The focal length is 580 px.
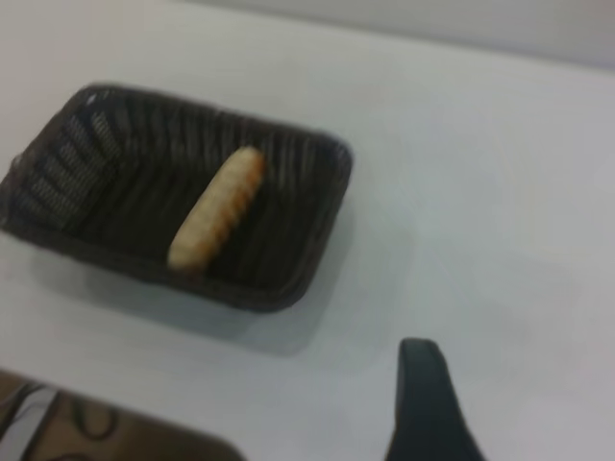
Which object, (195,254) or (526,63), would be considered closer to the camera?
(195,254)

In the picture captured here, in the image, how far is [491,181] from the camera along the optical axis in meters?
0.643

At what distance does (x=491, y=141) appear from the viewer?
0.676m

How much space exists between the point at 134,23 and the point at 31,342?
482mm

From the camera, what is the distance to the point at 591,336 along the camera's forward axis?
53.5cm

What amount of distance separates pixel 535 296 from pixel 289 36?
1.544ft

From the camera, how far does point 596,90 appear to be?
28.18 inches

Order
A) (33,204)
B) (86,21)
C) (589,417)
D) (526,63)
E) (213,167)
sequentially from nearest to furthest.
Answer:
(589,417)
(33,204)
(213,167)
(526,63)
(86,21)

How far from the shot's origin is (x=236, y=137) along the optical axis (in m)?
0.590

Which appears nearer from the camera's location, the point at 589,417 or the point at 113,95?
the point at 589,417

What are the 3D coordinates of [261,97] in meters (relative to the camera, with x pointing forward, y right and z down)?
(0.734, -0.051, -0.173)

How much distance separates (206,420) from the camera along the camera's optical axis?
0.510 m

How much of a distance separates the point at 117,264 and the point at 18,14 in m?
0.555

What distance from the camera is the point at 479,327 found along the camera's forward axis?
1.788 feet

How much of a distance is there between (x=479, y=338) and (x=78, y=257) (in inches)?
14.41

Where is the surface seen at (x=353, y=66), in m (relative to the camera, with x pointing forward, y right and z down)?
(0.759, 0.066, -0.219)

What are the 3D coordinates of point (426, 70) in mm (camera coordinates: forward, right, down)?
(749, 158, -210)

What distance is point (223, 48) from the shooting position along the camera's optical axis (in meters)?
0.790

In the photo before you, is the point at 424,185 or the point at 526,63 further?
the point at 526,63

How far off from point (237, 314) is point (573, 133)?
0.435m

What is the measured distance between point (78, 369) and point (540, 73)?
63.1cm

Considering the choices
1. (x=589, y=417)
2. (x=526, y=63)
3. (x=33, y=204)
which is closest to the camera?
(x=589, y=417)

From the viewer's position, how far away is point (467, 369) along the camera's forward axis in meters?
0.523
